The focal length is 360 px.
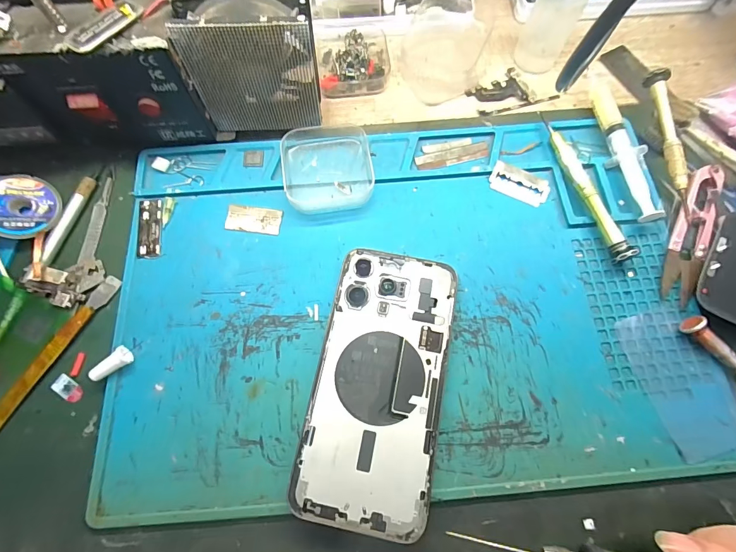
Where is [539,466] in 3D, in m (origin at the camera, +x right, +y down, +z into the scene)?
(0.098, 0.109, 0.207)

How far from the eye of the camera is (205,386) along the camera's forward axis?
0.731 feet

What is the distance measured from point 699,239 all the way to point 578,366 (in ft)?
0.41

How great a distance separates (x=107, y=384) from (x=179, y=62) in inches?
7.89

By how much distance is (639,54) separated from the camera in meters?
0.31

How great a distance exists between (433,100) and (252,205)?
172 mm

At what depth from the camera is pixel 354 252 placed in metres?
0.24

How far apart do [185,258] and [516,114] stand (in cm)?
27.8

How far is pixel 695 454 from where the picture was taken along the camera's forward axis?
0.21 metres

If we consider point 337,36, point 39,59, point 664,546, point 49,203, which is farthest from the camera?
point 337,36

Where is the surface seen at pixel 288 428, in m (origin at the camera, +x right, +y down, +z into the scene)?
(-0.048, 0.091, 0.215)

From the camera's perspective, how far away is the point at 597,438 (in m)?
0.21

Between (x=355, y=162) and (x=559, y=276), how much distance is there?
0.541 feet

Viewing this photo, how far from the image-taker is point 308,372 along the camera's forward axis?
0.738ft

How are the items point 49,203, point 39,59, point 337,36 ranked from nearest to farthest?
point 39,59
point 49,203
point 337,36

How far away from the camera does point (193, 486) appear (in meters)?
0.20

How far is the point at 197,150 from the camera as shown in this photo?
27.3 centimetres

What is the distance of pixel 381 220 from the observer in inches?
10.19

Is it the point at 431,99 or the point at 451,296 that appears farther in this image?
the point at 431,99

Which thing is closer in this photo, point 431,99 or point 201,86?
point 201,86

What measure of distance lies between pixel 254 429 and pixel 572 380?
195mm

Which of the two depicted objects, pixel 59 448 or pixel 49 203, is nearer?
pixel 59 448

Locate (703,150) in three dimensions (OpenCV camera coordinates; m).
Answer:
(0.257, -0.097, 0.276)
